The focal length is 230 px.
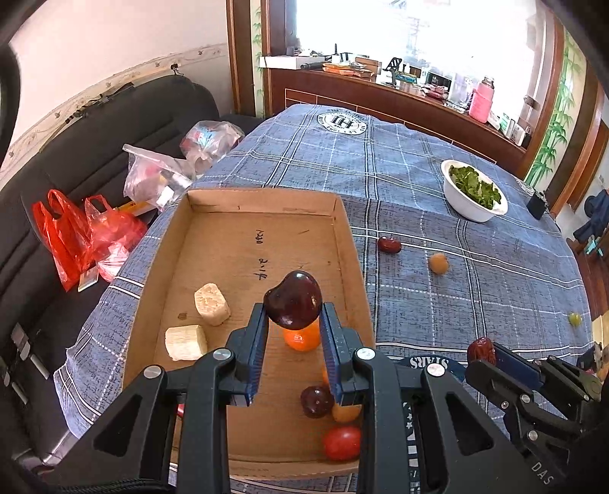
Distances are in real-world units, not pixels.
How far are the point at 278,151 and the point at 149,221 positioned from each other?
569mm

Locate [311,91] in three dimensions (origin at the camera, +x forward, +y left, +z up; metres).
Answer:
(0.844, -0.079, 0.677)

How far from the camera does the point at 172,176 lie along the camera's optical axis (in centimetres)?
67.5

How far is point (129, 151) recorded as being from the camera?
57.7 centimetres

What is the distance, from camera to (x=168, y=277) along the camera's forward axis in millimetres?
230

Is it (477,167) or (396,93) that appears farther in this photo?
(396,93)

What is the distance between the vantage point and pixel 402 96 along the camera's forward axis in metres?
0.630

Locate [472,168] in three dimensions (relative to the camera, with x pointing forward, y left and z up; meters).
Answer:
(0.308, -0.321, 0.144)

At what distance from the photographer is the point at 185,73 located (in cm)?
94.7

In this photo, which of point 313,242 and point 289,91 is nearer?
point 313,242

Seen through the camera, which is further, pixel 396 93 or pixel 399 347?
pixel 396 93

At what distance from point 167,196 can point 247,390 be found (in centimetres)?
75.5

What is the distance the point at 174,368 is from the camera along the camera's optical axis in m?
0.178

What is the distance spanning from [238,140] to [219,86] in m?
0.692

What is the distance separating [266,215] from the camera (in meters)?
0.306

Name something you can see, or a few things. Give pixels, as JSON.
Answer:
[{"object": "small green fruit", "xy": [574, 318]}]

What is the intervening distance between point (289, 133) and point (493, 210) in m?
0.432

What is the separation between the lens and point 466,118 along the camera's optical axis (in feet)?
1.779
